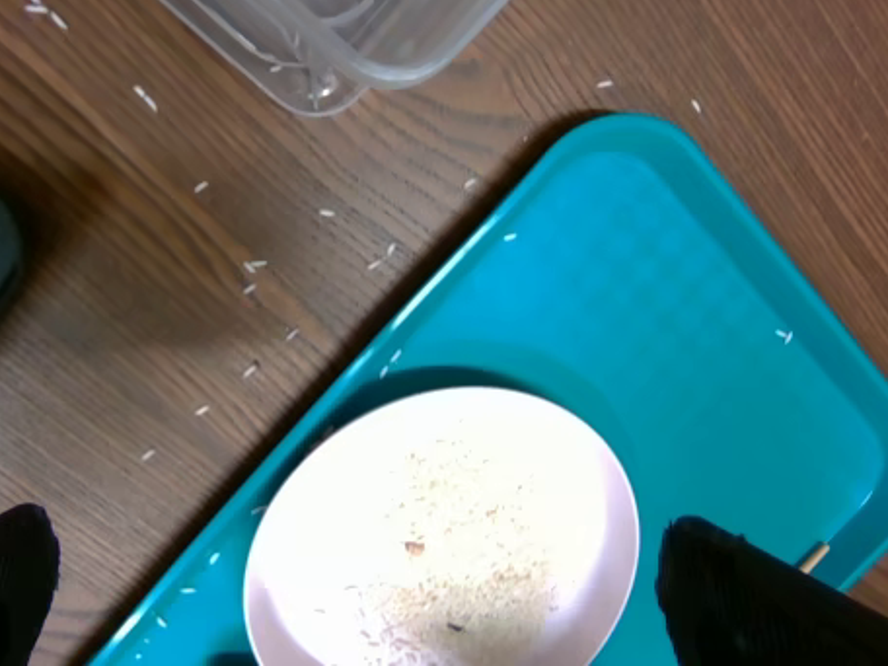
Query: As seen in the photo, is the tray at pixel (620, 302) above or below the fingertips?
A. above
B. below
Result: A. above
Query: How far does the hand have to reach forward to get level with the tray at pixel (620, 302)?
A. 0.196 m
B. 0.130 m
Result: A. 0.196 m
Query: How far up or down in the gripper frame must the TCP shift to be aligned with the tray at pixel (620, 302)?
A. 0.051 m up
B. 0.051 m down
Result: B. 0.051 m down
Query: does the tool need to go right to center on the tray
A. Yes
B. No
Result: A. Yes
